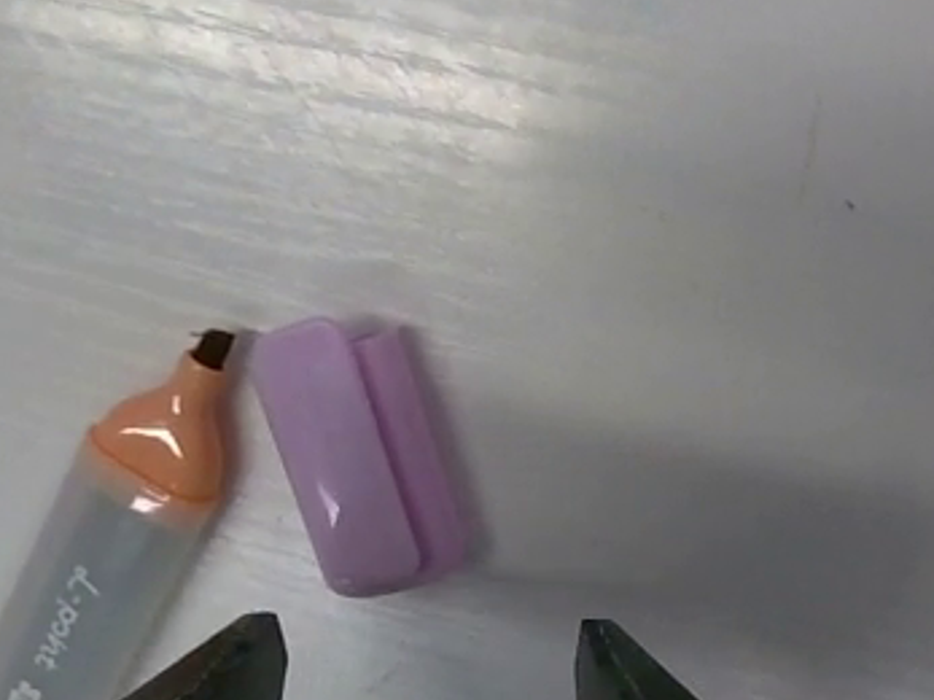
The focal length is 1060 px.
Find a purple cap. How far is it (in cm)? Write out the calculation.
Position in the image: (343, 397)
Endpoints: (314, 320), (411, 585)
Span in the image = sqrt((411 - 314)**2 + (585 - 320)**2) = 282 px
Actual span ~ 4.3 cm
Distance = focal length * actual span / span in the image = 1060 * 4.3 / 282 = 16.2 cm
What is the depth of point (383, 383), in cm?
15.6
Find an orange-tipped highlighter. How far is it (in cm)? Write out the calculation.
Position in the image: (138, 496)
Endpoints: (41, 536), (168, 596)
Span in the image = sqrt((168 - 41)**2 + (596 - 536)**2) = 140 px
Actual span ~ 2.3 cm
Distance = focal length * actual span / span in the image = 1060 * 2.3 / 140 = 17.4 cm
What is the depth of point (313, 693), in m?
0.186
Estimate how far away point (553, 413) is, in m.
0.165
